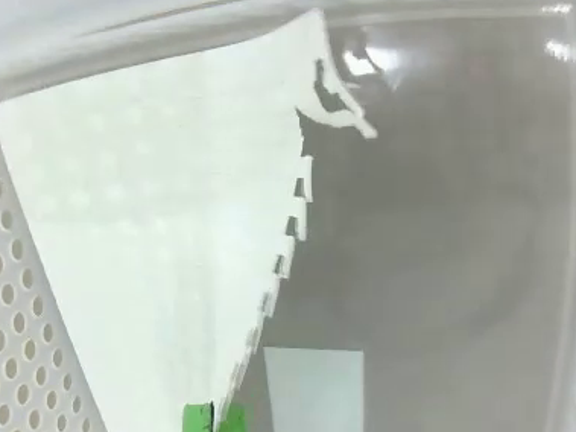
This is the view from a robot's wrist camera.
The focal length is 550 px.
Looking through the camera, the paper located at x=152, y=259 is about 18.6 centimeters away.
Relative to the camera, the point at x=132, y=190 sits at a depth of 17.7 centimeters.
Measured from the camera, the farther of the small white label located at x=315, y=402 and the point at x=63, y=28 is the small white label located at x=315, y=402.
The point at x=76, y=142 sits 17.3 centimeters from the camera.
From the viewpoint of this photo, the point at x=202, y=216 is 17.7 centimeters away.
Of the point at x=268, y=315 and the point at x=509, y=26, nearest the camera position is the point at x=509, y=26.
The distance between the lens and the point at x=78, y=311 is 20.0 centimeters.
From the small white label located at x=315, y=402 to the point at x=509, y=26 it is 14.3 centimeters.
